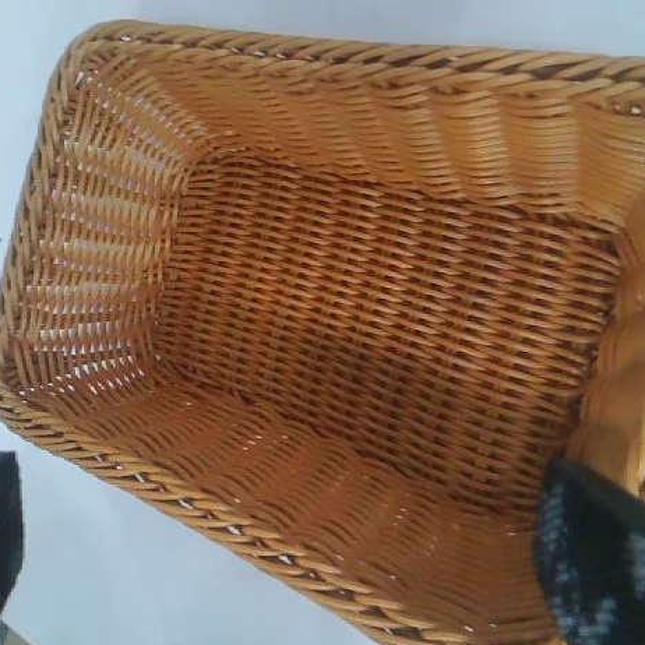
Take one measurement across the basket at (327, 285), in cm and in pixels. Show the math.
Physical size: about 19.3 cm
Edges: (334, 610), (374, 43)
Apparent size = sqrt((374 - 334)^2 + (610 - 43)^2) = 568 px
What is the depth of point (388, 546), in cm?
26.3
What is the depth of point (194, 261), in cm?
37.4
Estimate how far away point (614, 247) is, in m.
0.281
